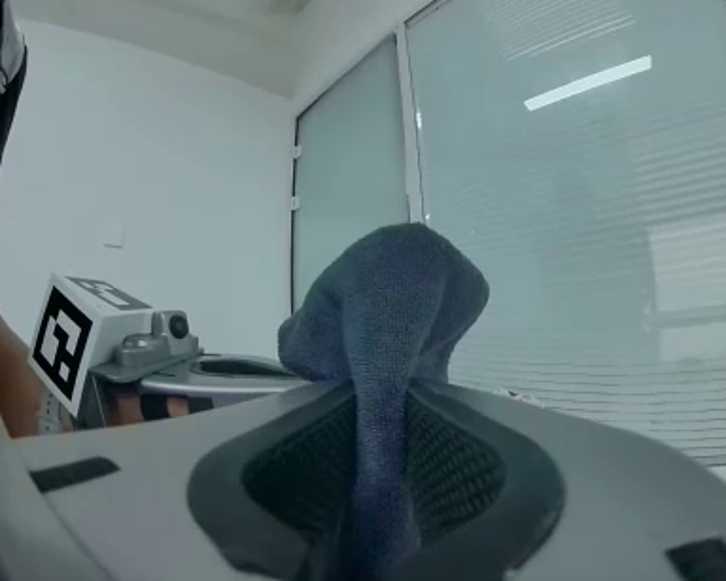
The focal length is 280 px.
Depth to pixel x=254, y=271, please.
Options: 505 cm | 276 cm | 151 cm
151 cm
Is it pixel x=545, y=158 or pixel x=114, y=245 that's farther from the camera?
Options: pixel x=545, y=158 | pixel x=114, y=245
pixel x=114, y=245
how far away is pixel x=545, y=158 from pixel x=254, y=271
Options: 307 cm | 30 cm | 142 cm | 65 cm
142 cm
